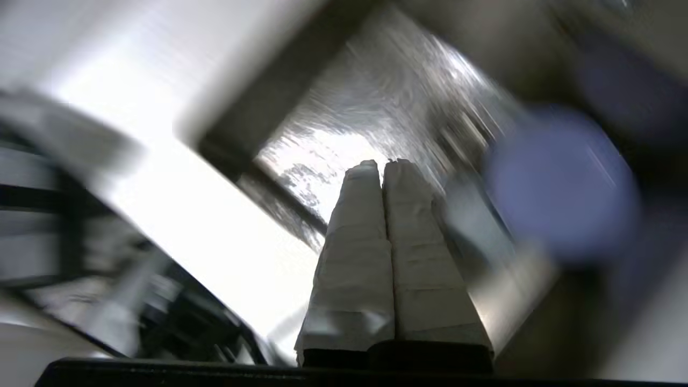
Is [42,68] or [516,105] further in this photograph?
[516,105]

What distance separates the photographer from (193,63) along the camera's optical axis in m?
0.39

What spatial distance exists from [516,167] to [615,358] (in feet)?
0.85

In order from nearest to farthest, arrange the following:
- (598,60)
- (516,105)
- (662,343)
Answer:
(662,343) → (598,60) → (516,105)

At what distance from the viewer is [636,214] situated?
470 millimetres

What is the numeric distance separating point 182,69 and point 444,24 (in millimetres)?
423

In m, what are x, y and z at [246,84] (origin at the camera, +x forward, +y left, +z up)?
(0.412, 0.116, 0.131)

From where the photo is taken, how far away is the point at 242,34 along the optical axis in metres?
0.39

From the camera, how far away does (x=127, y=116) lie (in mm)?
379

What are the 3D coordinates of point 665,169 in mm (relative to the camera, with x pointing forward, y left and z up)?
(464, -434, 34)

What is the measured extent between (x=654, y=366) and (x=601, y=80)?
0.34m

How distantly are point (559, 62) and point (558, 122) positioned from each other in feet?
0.29

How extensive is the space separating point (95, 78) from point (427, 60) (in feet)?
1.57

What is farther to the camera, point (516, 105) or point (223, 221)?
point (516, 105)

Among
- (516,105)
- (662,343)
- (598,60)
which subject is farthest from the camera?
(516,105)

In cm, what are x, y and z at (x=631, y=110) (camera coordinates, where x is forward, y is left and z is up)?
(45.5, -38.1, 11.1)

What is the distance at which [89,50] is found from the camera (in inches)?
15.15

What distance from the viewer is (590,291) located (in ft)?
1.48

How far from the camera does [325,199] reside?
565 millimetres

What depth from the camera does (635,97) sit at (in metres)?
0.44

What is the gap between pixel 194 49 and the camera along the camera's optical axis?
15.26 inches

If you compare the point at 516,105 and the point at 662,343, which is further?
the point at 516,105

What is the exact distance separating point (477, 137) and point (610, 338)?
1.085 feet
